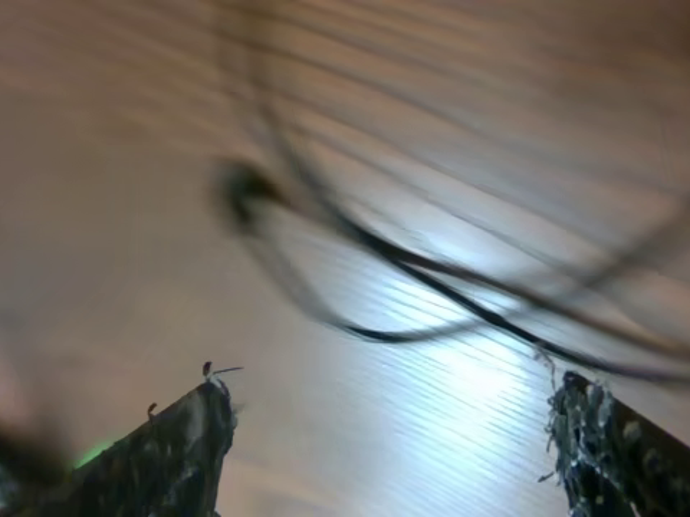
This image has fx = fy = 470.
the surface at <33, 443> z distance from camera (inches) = 19.3
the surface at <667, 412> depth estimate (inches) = 6.4
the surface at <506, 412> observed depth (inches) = 7.8
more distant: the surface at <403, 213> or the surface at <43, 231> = surface at <43, 231>
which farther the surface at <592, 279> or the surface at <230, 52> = surface at <230, 52>
